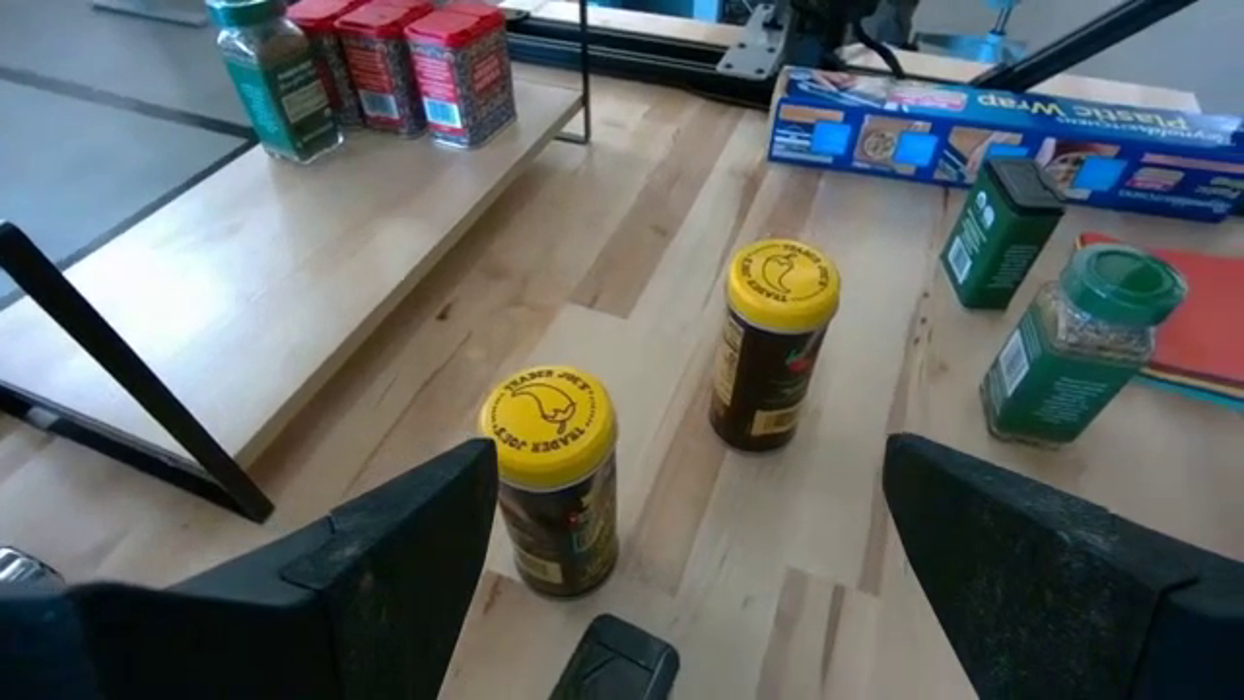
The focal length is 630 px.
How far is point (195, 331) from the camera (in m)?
0.344
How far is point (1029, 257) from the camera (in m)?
0.381
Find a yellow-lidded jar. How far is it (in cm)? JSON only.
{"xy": [547, 415], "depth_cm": 22.0}
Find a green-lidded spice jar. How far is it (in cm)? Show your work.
Position in the image: (1077, 349)
Opposite edges: (1018, 440), (1141, 251)
Span in pixels = √((1141 - 1018)² + (440 - 251)²) = 225 px
Actual span ≈ 11.0 cm
Distance from the camera = focal length × actual span / span in pixels = 630 × 11.0 / 225 = 30.8 cm
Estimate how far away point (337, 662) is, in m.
0.062
